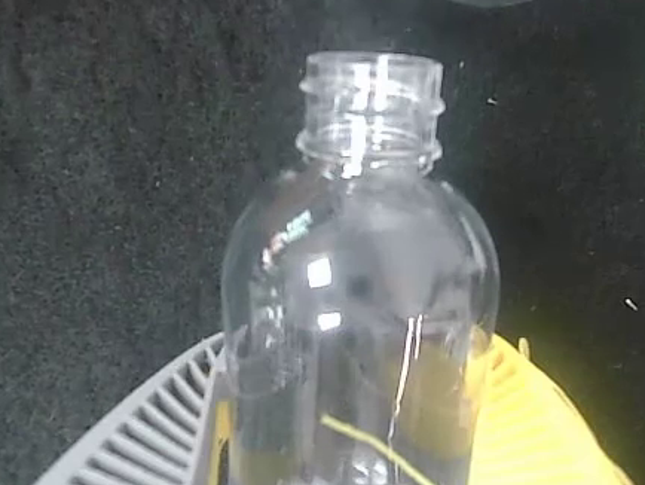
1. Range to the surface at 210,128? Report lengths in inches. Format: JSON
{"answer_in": 6.0}
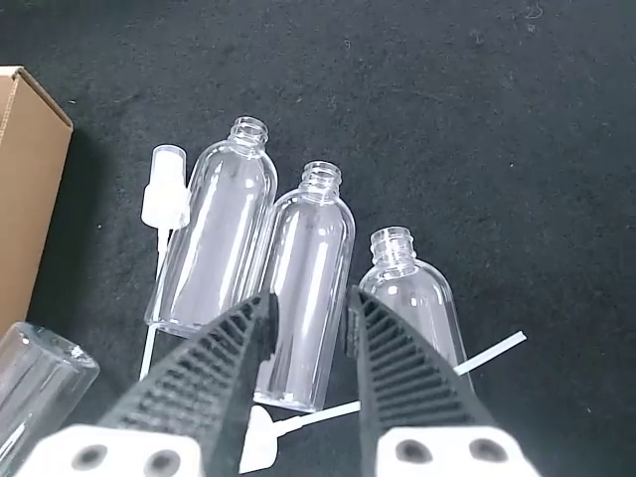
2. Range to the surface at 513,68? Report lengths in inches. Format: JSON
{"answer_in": 9.6}
